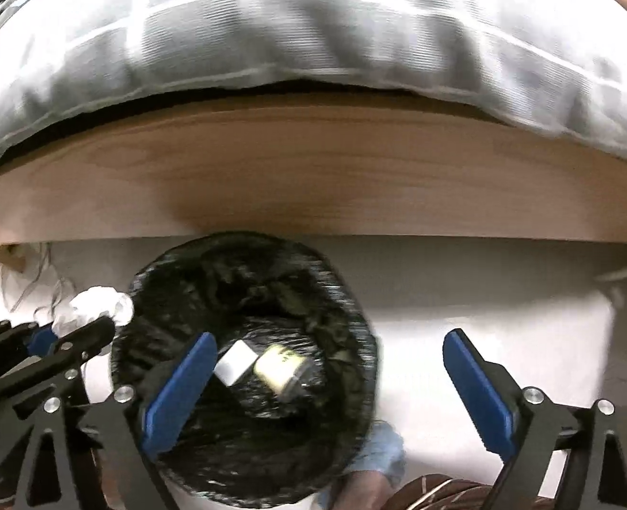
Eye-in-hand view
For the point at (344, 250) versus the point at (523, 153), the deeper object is the point at (344, 250).
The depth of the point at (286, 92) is 13.6cm.
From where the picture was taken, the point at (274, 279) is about 29.9cm away.
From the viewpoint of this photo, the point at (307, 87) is 13.5cm away.
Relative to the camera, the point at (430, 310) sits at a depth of 50.3cm.
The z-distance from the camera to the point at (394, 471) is 36.1cm.
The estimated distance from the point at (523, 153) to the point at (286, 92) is 15.4cm.
